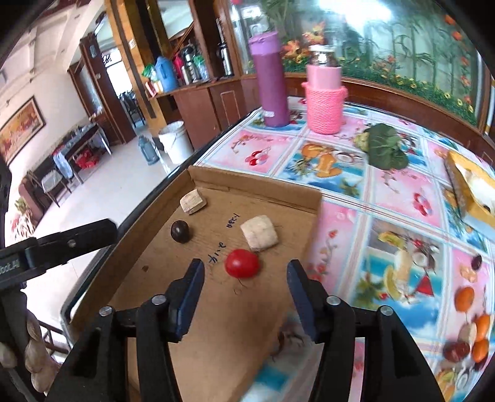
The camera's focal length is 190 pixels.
x, y, z in centimetres of the purple flask relative to the camera (x right, y down, z forward)? (6.2, -25.9, 33.5)
